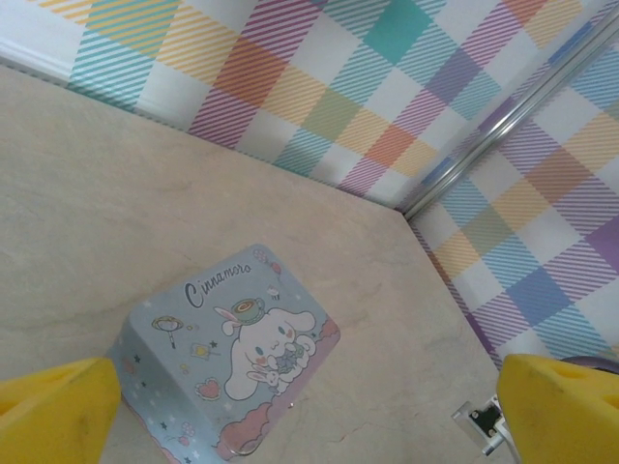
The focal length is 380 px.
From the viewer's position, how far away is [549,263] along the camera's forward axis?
2.425 ft

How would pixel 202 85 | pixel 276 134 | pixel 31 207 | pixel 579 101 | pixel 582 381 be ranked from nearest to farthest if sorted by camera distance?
pixel 582 381, pixel 31 207, pixel 202 85, pixel 276 134, pixel 579 101

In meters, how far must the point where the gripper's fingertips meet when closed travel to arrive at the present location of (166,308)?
0.213

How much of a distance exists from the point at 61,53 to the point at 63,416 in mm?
550

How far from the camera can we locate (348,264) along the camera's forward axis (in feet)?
2.063

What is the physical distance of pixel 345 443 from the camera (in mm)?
389

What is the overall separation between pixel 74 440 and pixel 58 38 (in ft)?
1.792

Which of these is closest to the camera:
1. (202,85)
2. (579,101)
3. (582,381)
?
(582,381)

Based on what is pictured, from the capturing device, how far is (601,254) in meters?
0.679

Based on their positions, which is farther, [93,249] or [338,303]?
[338,303]

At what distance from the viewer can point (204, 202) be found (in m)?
0.510

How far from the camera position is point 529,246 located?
0.772 metres

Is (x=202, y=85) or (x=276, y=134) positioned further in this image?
(x=276, y=134)

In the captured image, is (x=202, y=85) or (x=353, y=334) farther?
(x=202, y=85)

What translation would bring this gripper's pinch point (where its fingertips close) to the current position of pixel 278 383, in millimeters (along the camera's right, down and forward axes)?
(-21, 82, 203)

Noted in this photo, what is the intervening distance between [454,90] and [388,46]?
199 mm

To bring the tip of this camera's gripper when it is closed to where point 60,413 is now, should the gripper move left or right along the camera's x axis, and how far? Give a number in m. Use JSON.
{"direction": "left", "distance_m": 0.048}

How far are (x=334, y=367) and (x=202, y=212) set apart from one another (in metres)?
0.255

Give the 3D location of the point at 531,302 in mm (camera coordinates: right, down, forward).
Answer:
(453, 137, 749)

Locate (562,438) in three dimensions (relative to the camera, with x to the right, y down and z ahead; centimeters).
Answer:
(4.9, 3.9, 7.2)

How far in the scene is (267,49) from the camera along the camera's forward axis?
22.17 inches

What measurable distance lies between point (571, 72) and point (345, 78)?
48.1 centimetres

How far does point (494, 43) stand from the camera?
0.686m

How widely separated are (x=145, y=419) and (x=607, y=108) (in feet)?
2.951

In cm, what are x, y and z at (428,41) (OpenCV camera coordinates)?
(21.2, -32.7, 64.0)

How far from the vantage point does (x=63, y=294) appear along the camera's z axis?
31.7 centimetres

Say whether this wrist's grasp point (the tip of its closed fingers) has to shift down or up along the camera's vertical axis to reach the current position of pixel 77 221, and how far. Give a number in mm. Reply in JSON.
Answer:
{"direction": "up", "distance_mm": 46}
